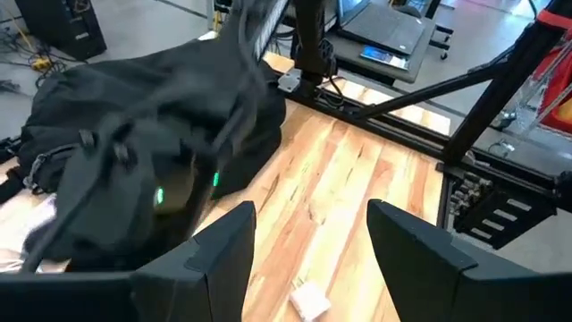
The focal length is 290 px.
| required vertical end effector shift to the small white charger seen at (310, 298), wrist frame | 27 centimeters down |
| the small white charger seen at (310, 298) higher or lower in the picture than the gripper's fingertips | lower |
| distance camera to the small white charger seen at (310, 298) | 42 centimeters |
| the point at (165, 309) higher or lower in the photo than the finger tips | lower |
